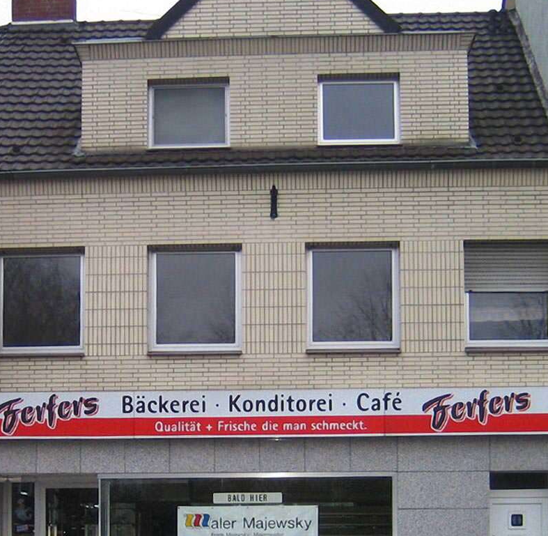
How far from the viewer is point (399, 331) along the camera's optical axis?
593 inches

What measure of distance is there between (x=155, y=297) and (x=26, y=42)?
553 cm

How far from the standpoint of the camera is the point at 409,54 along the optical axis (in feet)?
51.6

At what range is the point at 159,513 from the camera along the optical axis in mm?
15130

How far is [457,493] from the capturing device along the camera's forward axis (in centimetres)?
1477

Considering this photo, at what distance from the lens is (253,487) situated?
15111 millimetres

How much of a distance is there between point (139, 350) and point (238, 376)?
1307 millimetres

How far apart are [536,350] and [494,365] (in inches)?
22.0

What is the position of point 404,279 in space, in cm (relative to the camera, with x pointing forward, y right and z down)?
(1503, 165, 15)

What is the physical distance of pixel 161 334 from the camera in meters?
15.3

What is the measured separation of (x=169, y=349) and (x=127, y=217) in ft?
5.92

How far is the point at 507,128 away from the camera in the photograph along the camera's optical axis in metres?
15.9

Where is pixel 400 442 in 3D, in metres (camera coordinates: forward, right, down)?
(14.82, 1.58, 2.19)

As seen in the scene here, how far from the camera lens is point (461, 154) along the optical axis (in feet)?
50.3

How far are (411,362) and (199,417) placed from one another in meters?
2.76

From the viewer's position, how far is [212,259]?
15.4m

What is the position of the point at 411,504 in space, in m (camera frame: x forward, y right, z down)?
(14.78, 1.72, 2.96)

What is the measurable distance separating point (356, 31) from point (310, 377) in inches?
188
